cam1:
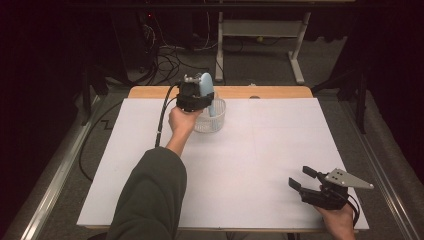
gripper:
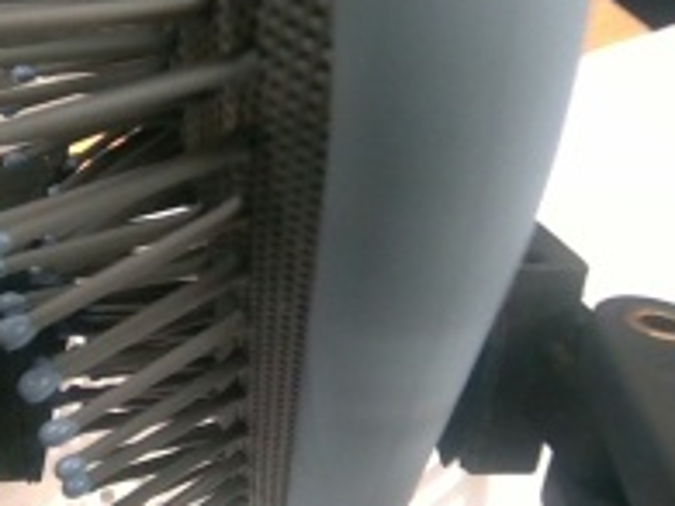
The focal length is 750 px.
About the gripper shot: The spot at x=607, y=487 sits 8cm from the camera.
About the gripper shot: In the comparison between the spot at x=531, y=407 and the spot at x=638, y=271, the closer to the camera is the spot at x=531, y=407.
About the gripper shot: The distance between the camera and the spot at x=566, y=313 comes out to 9cm.
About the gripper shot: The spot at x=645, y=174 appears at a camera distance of 39cm.
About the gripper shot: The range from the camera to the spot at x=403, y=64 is 5cm.
